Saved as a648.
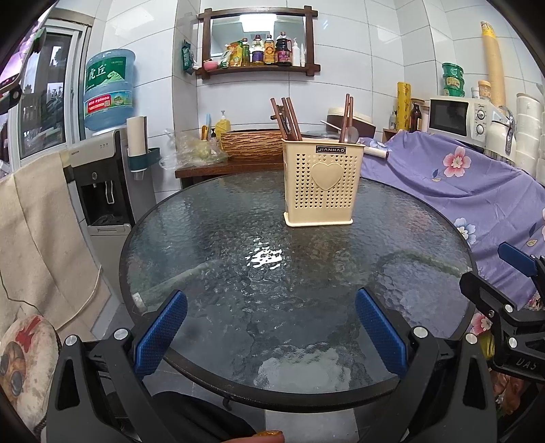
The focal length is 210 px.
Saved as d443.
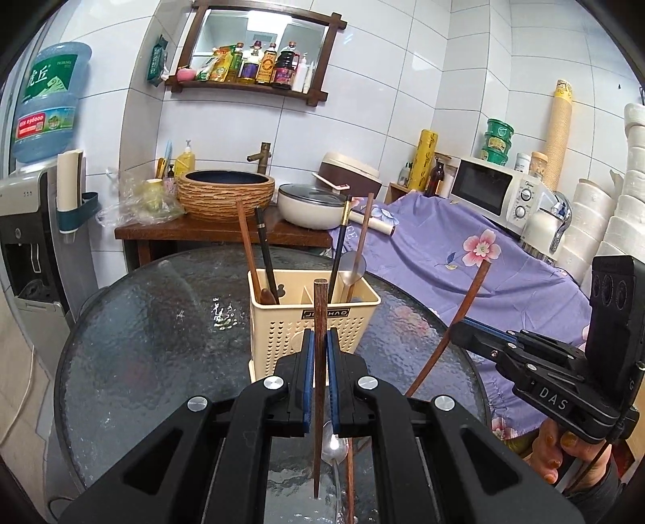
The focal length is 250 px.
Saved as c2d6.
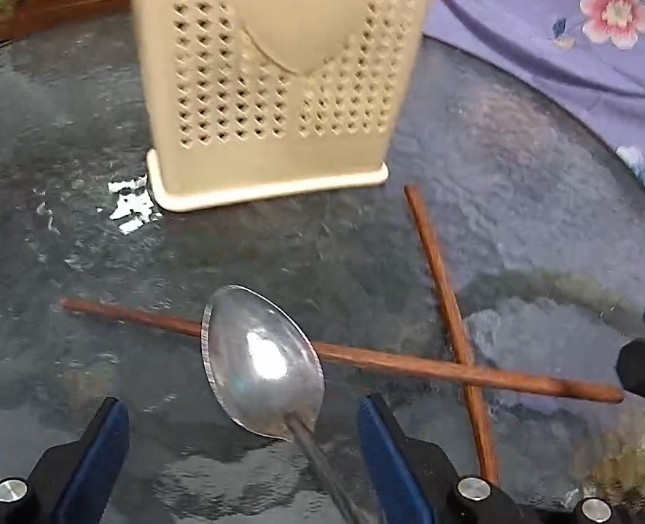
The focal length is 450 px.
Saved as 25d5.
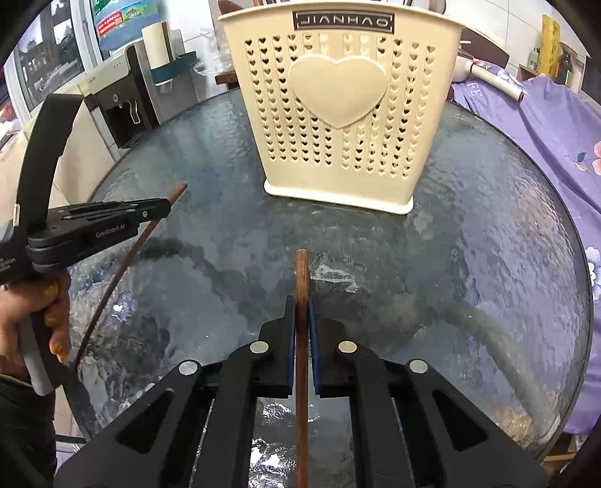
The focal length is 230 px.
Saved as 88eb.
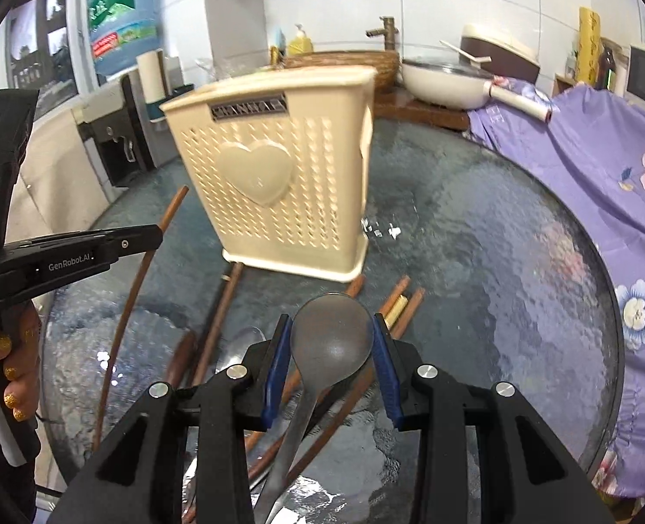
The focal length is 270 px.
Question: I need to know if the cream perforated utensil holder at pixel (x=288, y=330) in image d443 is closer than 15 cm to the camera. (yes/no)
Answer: no

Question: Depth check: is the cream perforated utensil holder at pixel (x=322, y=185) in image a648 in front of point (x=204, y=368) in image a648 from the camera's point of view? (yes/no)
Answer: no

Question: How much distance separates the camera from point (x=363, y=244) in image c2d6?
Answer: 22.3 cm

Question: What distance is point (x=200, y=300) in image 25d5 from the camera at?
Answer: 15.4 cm

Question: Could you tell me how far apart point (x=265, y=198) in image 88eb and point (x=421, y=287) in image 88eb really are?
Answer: 14.2 cm

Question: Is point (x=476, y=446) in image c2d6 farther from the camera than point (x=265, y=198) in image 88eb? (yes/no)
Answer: no

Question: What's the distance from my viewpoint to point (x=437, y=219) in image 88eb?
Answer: 27.2 cm

